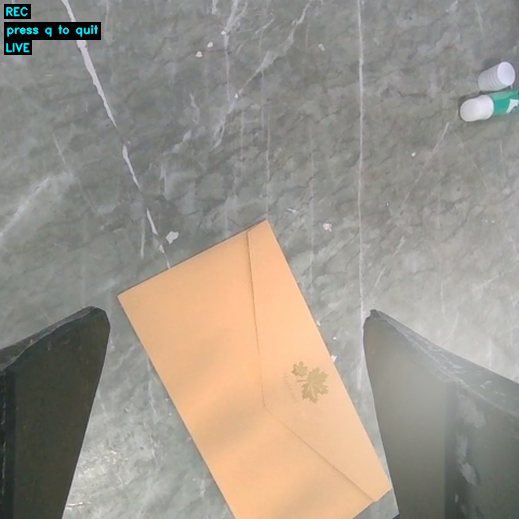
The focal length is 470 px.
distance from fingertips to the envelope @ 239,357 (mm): 165
